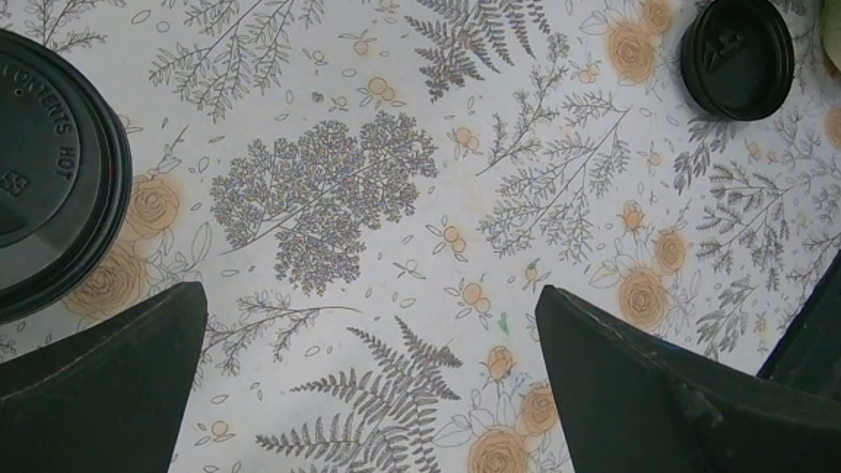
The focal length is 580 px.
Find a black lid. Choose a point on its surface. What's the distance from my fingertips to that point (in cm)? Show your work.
Where the fingertips would meet: pixel (371, 299), depth ≈ 14.9 cm
Black lid: pixel (27, 165), depth ≈ 16.2 cm
Forward = object depth − fingertip depth = 16.2 − 14.9 = 1.3 cm
Right of the fingertips ≈ -9.9 cm
Down from the fingertips ≈ -3.6 cm
Straight-line distance = √(forward² + right² + down²) = √(1.3² + (-9.9)² + (-3.6)²) = 10.6 cm
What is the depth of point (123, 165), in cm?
17.9
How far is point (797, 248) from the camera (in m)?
0.43
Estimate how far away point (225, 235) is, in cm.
29.3
